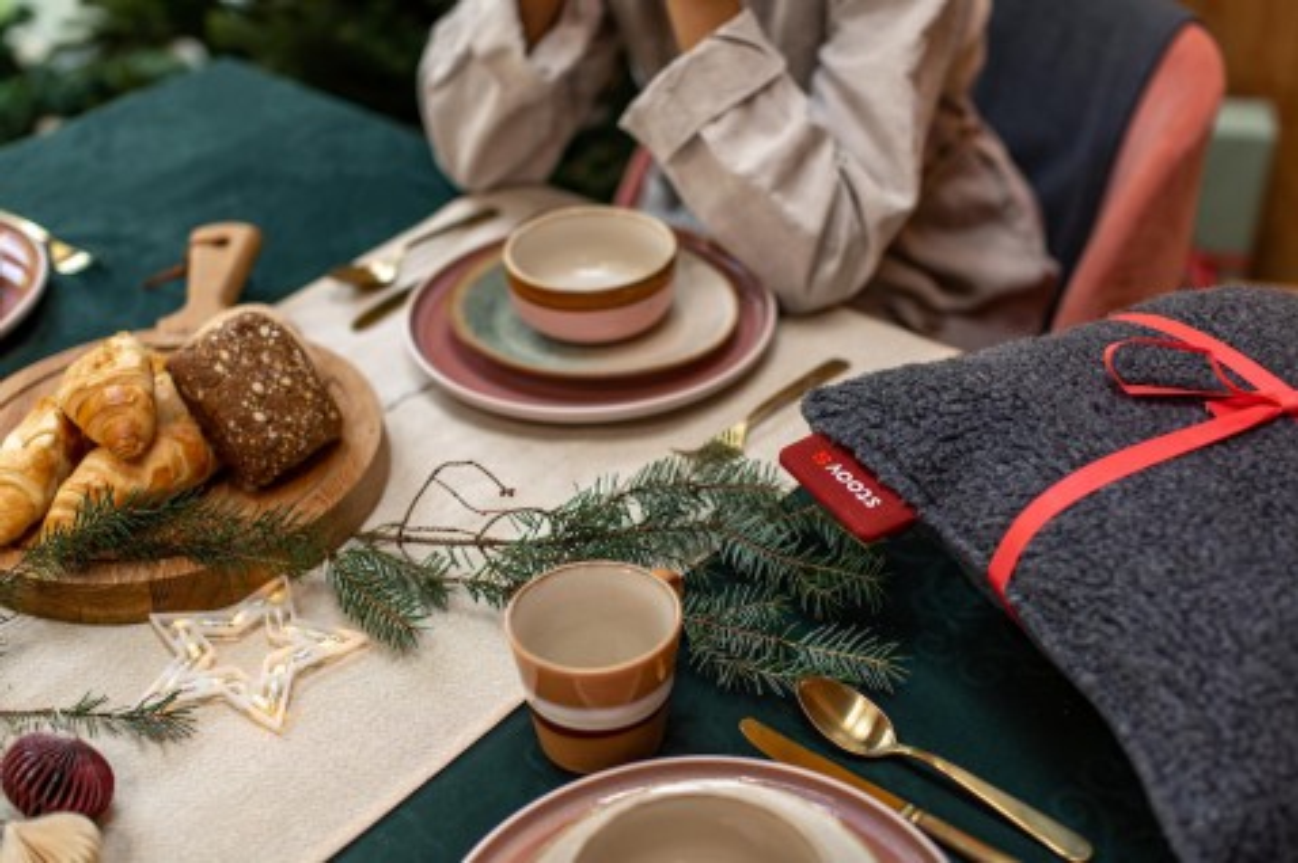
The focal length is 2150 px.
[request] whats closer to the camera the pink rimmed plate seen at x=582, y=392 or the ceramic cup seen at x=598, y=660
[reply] ceramic cup
